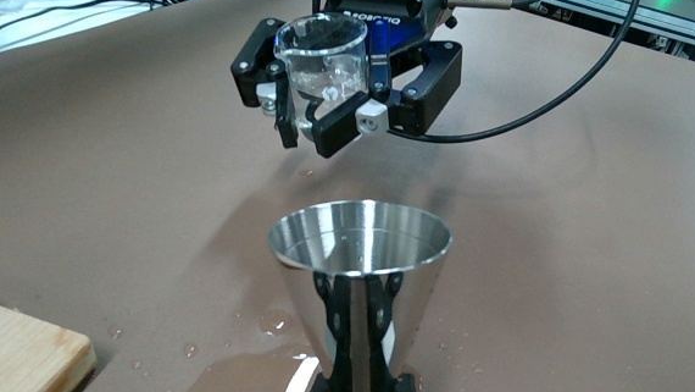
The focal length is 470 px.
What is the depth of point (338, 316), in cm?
11.5
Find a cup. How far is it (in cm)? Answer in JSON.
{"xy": [321, 47], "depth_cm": 25.5}
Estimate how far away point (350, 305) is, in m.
0.11
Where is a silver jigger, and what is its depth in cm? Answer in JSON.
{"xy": [361, 260], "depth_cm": 14.8}
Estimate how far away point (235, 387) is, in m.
0.22
